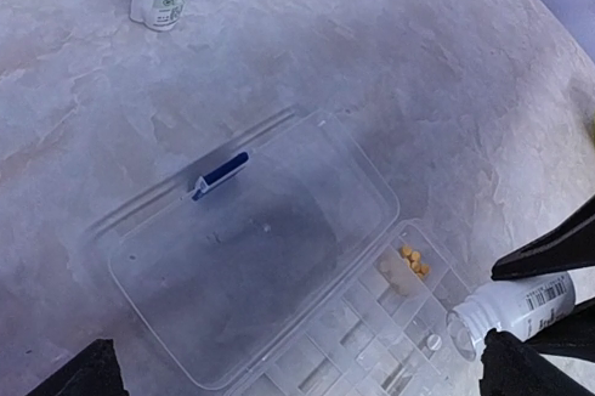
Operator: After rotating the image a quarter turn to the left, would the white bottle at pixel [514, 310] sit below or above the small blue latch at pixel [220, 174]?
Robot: above
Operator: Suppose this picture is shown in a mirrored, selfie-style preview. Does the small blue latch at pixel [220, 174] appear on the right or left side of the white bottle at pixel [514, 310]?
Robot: right
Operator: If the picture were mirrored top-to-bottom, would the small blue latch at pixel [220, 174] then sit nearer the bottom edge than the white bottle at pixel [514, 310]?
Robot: yes
